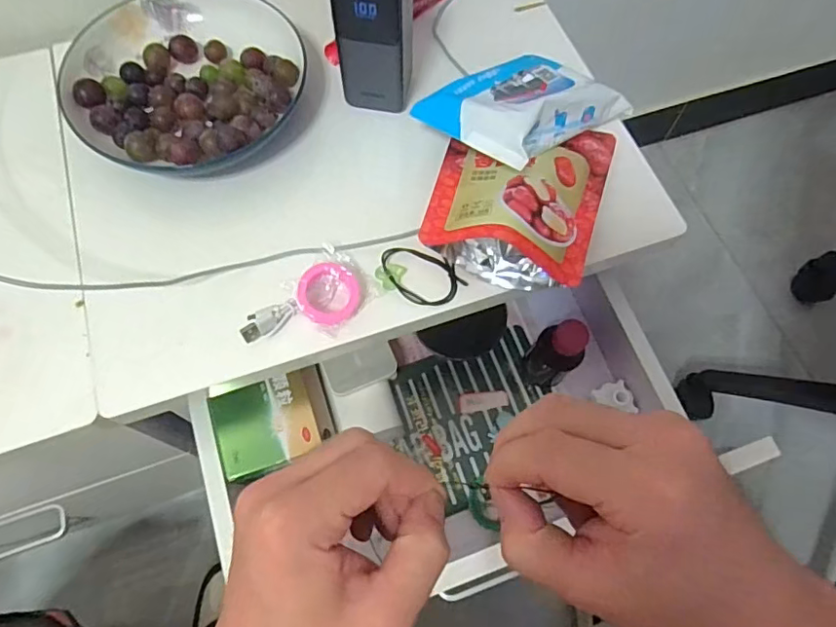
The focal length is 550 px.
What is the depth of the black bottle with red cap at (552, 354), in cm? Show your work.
Opposite edges: (524, 376), (587, 326)
Real size: about 7.3 cm
Apparent size = sqrt((587 - 524)^2 + (376 - 326)^2) = 80 px
Depth = focal length * real size / apparent size = 550 * 7.3 / 80 = 50.2 cm
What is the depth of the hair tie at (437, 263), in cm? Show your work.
Opposite edges: (381, 255), (468, 285)
Real size: about 7.1 cm
Apparent size = sqrt((468 - 381)^2 + (285 - 255)^2) = 92 px
Depth = focal length * real size / apparent size = 550 * 7.1 / 92 = 42.4 cm
